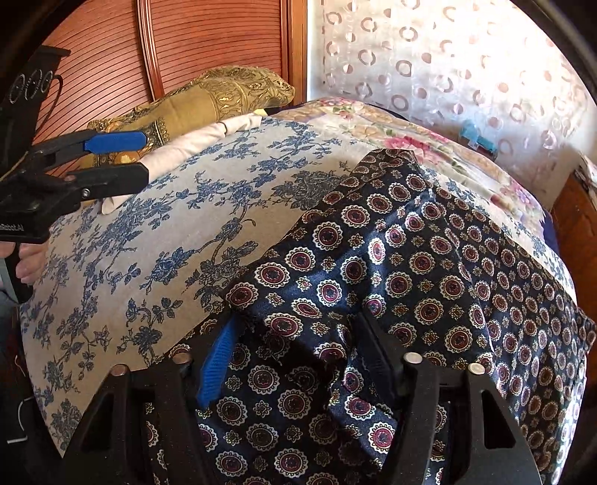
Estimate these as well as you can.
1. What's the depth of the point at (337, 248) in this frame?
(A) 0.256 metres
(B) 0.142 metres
(B)
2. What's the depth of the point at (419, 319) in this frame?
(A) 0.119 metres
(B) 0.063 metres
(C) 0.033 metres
(A)
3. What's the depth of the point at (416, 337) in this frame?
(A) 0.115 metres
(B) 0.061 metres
(A)
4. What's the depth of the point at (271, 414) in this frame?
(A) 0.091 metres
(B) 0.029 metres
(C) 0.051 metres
(A)
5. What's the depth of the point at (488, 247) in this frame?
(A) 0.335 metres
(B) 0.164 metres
(B)
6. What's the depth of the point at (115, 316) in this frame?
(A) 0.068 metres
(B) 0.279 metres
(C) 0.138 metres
(C)
